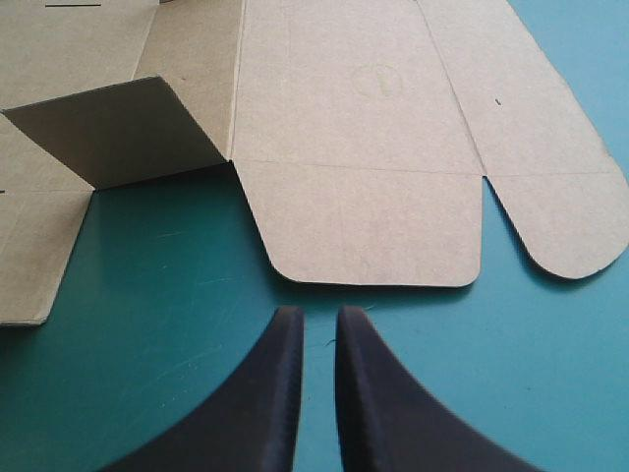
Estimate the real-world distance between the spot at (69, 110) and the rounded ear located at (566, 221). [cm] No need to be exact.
Roughly 31 centimeters.
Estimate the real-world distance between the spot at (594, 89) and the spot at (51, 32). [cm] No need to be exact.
Roughly 50 centimeters.
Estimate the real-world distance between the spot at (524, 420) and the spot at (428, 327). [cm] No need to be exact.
Roughly 6 centimeters.
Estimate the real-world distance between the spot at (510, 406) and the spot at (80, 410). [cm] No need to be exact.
Roughly 21 centimeters.
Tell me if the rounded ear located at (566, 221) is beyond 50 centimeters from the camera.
No.
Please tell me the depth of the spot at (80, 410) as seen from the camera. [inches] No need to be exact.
Roughly 9 inches.
